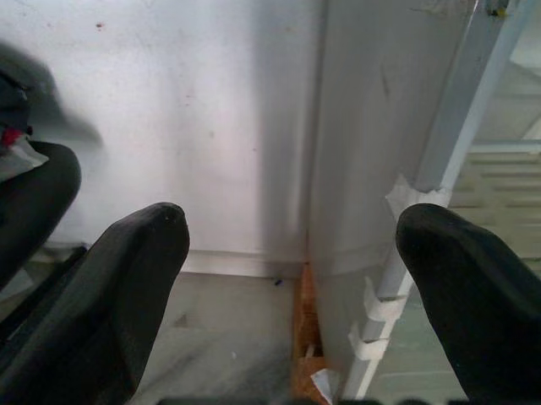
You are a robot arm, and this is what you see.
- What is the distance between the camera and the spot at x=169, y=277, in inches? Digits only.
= 3.6
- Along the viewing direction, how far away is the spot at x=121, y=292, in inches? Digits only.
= 2.4
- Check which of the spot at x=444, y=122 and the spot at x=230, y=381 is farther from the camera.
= spot at x=230, y=381
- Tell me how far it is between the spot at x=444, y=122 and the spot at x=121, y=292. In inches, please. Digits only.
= 7.5
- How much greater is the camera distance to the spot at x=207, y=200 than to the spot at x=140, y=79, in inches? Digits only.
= 7.6
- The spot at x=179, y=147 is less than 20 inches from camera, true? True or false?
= False.
